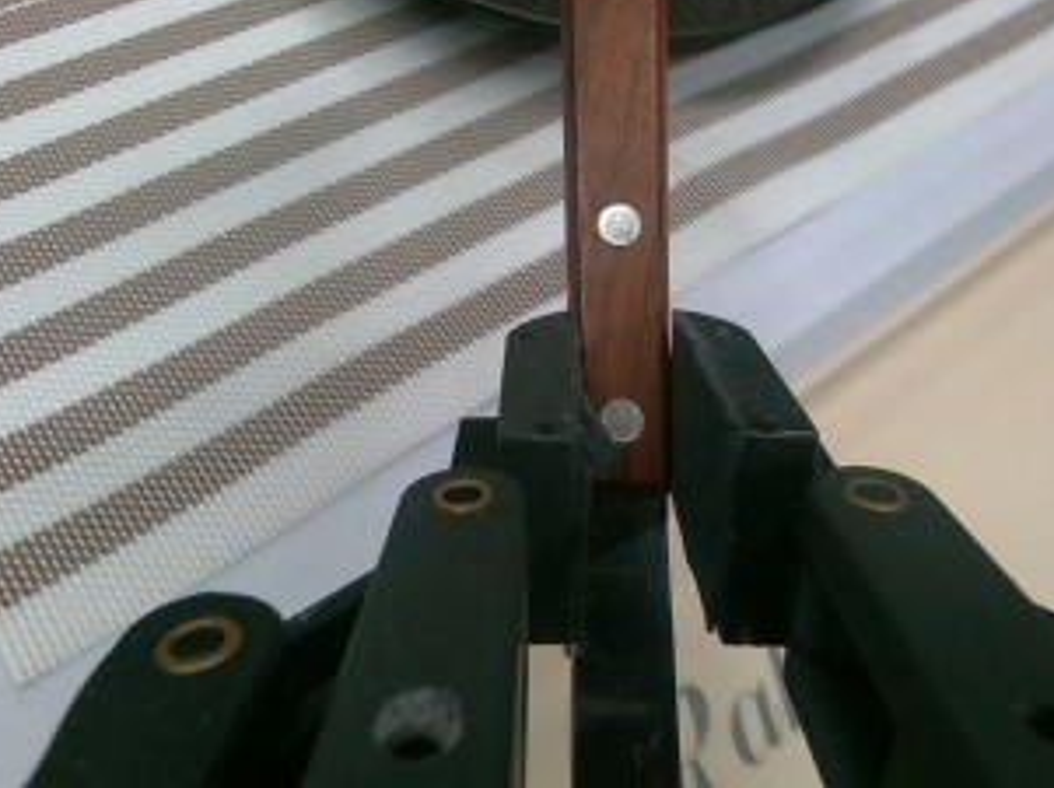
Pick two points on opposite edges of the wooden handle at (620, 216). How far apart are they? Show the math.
Actual size: about 1.2 cm
Opposite edges: (570, 217), (664, 216)
Size in the image = sqrt((664 - 570)^2 + (217 - 216)^2) = 94 px
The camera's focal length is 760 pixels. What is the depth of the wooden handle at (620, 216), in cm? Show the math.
Depth = focal length * actual size / size in the image = 760 * 1.2 / 94 = 9.7 cm
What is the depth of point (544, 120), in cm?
20.8
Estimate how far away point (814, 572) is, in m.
0.074
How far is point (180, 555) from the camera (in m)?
0.154
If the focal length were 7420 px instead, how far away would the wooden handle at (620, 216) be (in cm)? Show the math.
Depth = focal length * actual size / size in the image = 7420 * 1.2 / 94 = 94.7 cm
